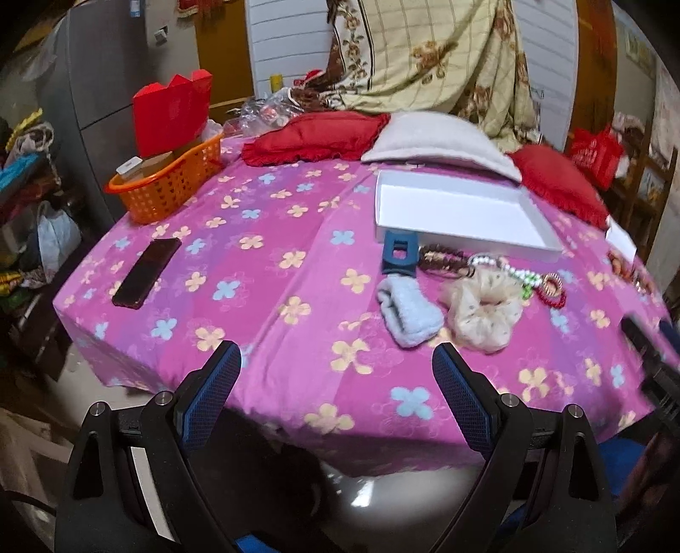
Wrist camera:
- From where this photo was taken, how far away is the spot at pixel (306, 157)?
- ~0.630 metres.
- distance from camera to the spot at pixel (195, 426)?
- ~0.064 metres.
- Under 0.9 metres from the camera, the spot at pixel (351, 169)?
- Yep.
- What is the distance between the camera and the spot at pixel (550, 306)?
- ~0.281 metres.
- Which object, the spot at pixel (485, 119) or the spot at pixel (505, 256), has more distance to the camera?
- The spot at pixel (485, 119).
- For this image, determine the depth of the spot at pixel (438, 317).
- ~0.254 metres.
